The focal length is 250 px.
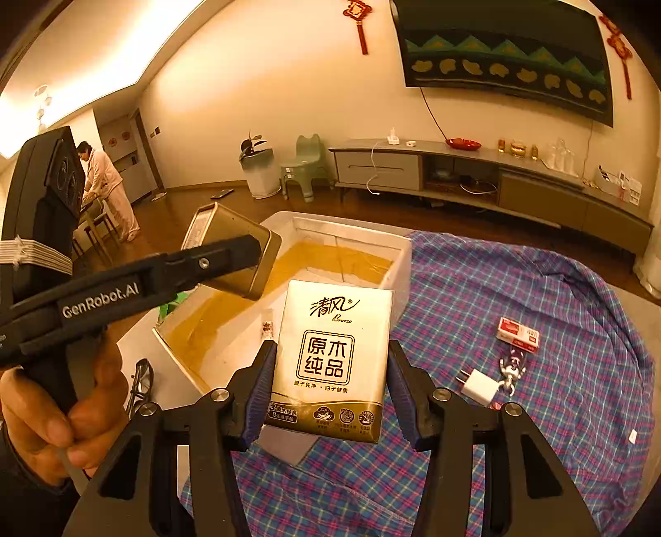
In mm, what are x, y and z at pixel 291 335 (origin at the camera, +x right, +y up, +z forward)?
(-17, -25, 112)

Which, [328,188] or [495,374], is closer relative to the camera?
[495,374]

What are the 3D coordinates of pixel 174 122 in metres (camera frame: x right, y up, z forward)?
(-2.383, 2.401, 2.788)

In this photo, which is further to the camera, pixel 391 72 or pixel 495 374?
pixel 391 72

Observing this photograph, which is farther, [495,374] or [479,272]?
[479,272]

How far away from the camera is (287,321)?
0.380 ft

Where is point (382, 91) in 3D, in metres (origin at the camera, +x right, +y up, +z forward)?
(0.367, 1.318, 1.398)

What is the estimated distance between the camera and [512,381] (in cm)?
25.2

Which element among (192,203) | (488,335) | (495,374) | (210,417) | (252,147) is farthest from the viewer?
(192,203)

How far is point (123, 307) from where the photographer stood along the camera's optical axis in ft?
0.22

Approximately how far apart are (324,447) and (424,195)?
1.50 meters

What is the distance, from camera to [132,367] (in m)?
0.37

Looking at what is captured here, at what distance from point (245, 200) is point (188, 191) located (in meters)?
1.91

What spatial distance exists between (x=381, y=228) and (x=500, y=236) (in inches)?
42.38

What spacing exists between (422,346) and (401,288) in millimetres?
89

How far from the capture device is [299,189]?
229.4cm

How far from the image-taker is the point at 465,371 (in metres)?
0.29

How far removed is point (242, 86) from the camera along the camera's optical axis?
6.246 feet

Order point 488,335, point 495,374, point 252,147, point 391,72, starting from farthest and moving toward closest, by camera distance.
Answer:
point 252,147, point 391,72, point 488,335, point 495,374

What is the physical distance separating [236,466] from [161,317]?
350 millimetres

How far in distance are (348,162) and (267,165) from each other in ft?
3.11

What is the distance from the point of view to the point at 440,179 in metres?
1.42

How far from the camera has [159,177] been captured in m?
4.04
